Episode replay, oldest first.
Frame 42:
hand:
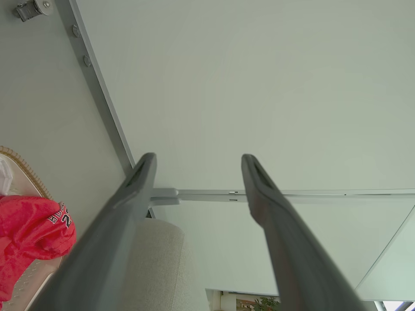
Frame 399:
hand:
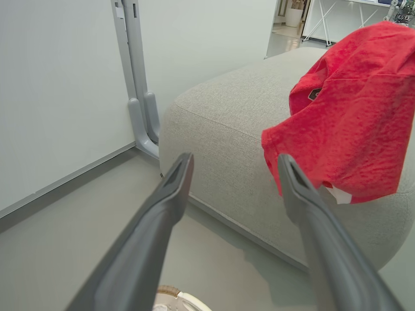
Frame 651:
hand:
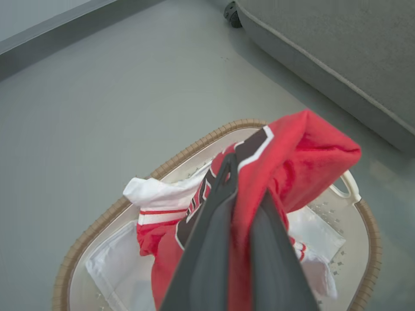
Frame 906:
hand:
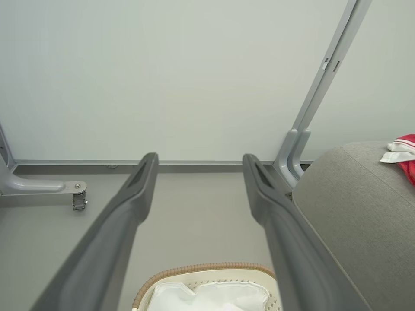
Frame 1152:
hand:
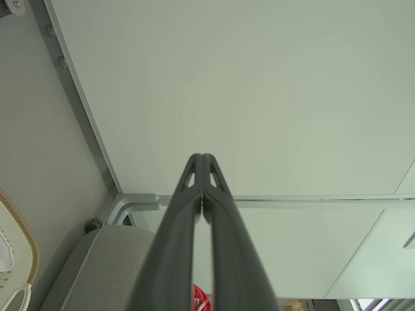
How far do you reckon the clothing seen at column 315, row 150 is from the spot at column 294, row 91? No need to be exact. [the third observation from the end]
The distance is about 428 mm.
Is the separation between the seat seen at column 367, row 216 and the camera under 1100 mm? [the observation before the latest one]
Yes
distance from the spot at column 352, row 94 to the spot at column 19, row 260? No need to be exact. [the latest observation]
approx 913 mm
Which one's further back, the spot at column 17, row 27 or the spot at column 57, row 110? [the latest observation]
Probably the spot at column 57, row 110.
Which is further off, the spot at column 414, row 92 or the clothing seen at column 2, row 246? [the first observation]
I'd go with the spot at column 414, row 92.
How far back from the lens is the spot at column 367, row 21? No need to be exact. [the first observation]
Roughly 508 mm from the viewpoint.
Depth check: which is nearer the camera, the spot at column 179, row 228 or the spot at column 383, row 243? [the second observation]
The spot at column 383, row 243 is nearer the lens.
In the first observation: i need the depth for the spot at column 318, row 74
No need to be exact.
About 601 mm from the camera.
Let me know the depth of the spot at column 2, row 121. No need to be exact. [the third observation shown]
Roughly 420 mm from the viewpoint.
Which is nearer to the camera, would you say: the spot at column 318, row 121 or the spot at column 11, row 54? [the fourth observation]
The spot at column 11, row 54 is nearer the lens.
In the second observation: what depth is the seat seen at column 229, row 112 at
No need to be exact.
Depth: 436 mm.
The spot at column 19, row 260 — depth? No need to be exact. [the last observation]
Estimated at 387 mm.
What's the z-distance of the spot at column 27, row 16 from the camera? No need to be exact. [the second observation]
About 429 mm.
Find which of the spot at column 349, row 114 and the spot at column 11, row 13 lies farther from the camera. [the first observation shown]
Probably the spot at column 349, row 114.
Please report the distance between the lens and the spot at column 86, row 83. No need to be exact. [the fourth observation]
I'd estimate 535 mm.
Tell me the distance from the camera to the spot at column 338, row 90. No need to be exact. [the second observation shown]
The camera is 195 mm from the spot at column 338, row 90.
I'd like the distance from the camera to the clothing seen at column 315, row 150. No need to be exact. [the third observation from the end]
96 mm or so.
